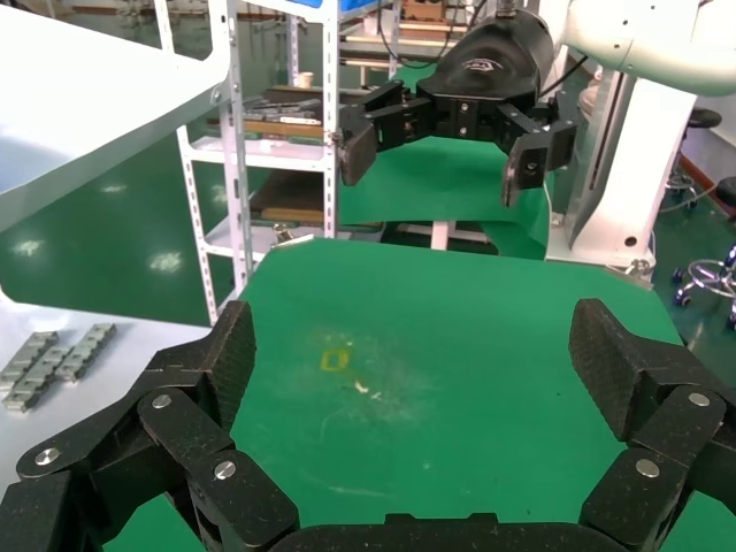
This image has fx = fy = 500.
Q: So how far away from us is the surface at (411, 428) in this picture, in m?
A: 0.511 m.
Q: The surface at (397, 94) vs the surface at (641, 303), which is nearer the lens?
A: The surface at (397, 94).
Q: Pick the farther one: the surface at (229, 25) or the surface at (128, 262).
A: The surface at (128, 262).
